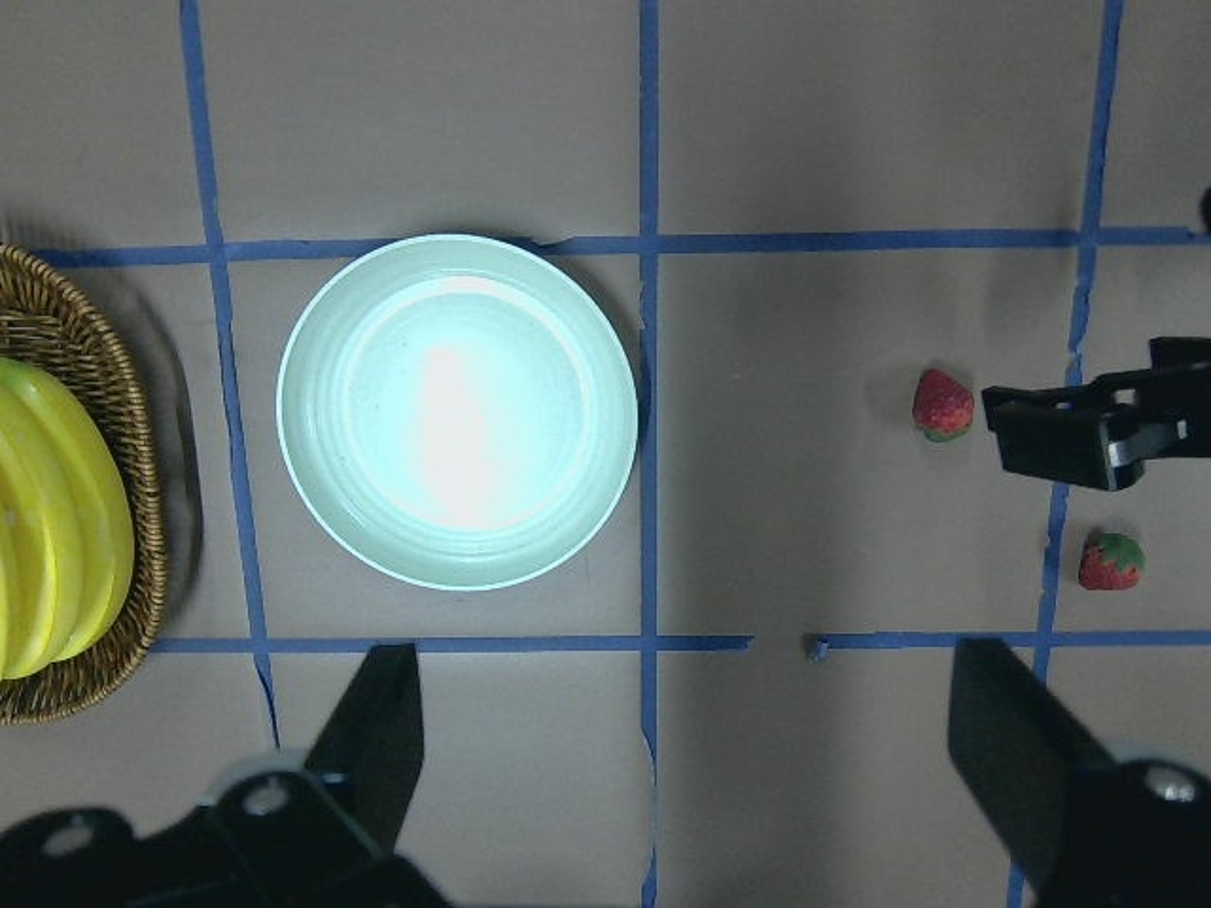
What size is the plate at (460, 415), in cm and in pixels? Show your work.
True size ≈ 19.5 cm
Edge pixels: (277, 412), (636, 412)
Size in pixels = 636 − 277 = 359 px
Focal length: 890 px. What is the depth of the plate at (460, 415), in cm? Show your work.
Depth = focal length × true size ÷ size in pixels = 890 × 19.5 ÷ 359 = 48.3 cm
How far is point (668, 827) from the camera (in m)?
0.565
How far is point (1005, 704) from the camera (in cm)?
12.3
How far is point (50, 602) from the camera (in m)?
0.436
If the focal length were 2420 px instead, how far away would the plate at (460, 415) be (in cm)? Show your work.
Depth = focal length × true size ÷ size in pixels = 2420 × 19.5 ÷ 359 = 131.4 cm
